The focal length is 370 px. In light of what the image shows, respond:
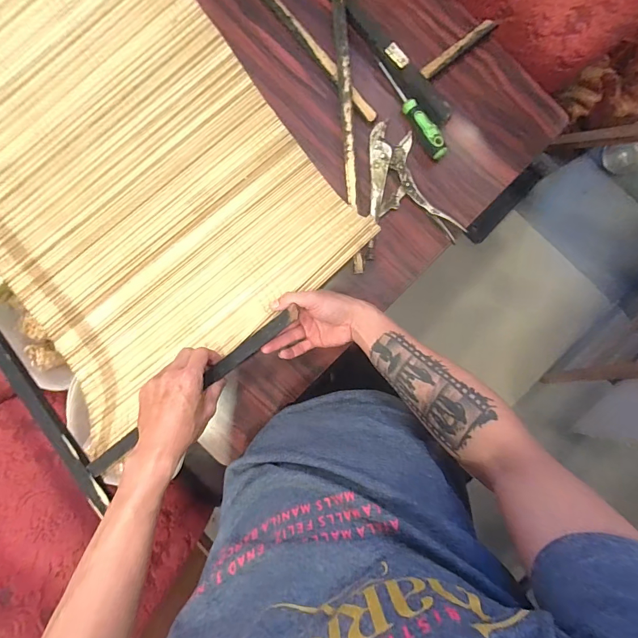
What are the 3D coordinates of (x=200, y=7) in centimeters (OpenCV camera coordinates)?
(-19.1, -50.2, 58.4)

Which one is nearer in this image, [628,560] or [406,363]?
[628,560]

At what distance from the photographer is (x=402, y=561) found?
10.29 inches

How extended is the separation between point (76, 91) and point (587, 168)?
1.54m

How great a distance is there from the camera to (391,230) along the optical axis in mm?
609

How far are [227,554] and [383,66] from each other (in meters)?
0.69

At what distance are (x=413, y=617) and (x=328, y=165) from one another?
572 millimetres

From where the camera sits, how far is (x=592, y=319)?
138.3 centimetres

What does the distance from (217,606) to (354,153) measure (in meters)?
0.58

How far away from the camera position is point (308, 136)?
601mm

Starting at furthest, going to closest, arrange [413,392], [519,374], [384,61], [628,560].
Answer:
[519,374] > [384,61] > [413,392] > [628,560]

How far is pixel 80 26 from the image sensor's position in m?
0.58

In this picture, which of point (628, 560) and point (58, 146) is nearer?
point (628, 560)

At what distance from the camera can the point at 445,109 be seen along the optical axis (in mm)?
578

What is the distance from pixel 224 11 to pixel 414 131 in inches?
14.33

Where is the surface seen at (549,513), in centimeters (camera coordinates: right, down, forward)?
(15.6, 13.1, 25.0)

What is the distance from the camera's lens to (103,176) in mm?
596

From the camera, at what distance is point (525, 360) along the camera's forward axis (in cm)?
136.2

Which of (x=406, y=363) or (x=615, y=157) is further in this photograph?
(x=615, y=157)

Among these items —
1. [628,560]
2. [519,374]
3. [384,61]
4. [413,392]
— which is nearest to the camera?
[628,560]

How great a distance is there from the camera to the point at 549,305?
131.9 cm

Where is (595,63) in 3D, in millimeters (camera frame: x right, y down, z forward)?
(651, -601, 861)

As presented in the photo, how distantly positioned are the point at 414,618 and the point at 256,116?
0.65 m
